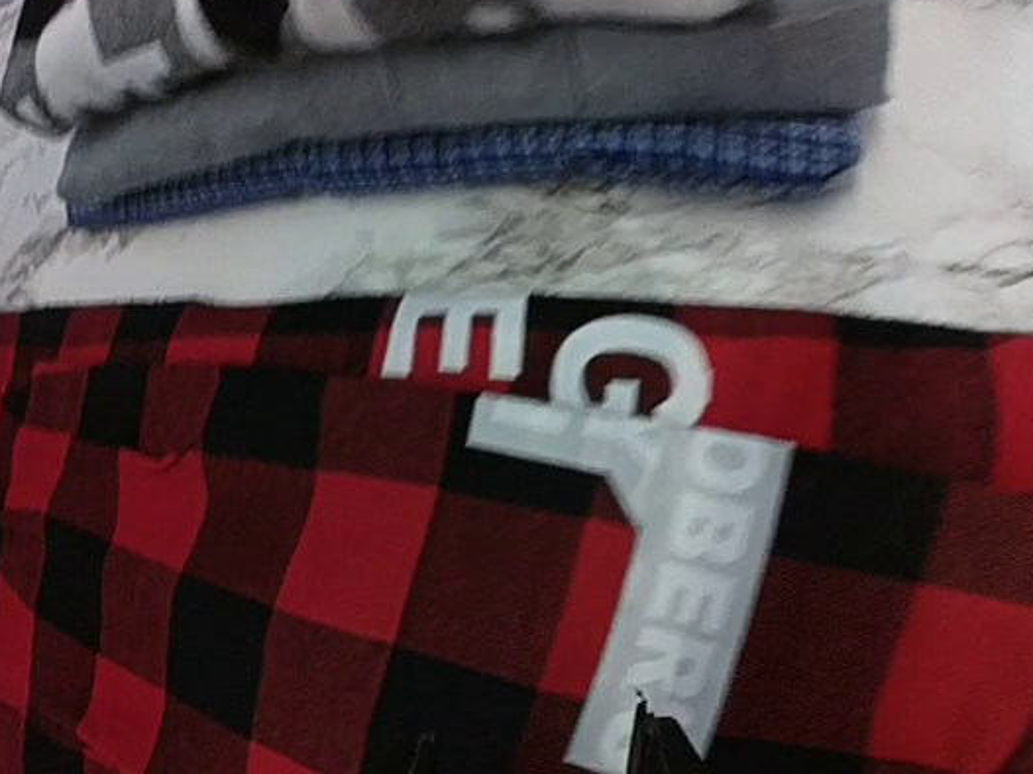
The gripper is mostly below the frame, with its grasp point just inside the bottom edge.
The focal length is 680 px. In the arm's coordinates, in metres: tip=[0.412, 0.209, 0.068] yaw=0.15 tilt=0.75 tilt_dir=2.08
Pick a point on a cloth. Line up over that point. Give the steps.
Cloth: pixel (757, 158)
Spot straight below the gripper: (579, 715)
Offset right in the image: about 0.048 m
Offset up in the image: about 0.121 m
Image right, in the arm's axes = (cos(yaw), sin(yaw)) = (cos(0.15), sin(0.15)) = (0.989, 0.149)
Image up, in the arm's axes = (-sin(yaw), cos(yaw)) = (-0.149, 0.989)
Move = offset right * image right + offset up * image up = 0.048 * (0.989, 0.149) + 0.121 * (-0.149, 0.989) = (0.029, 0.127) m
Target = tip + move = (0.412, 0.209) + (0.029, 0.127) = (0.441, 0.336) m
Distance to move = sqrt(0.029^2 + 0.127^2) = 0.130 m
Lined up before the move (within 0.02 m)? 0.130 >= 0.02, so no
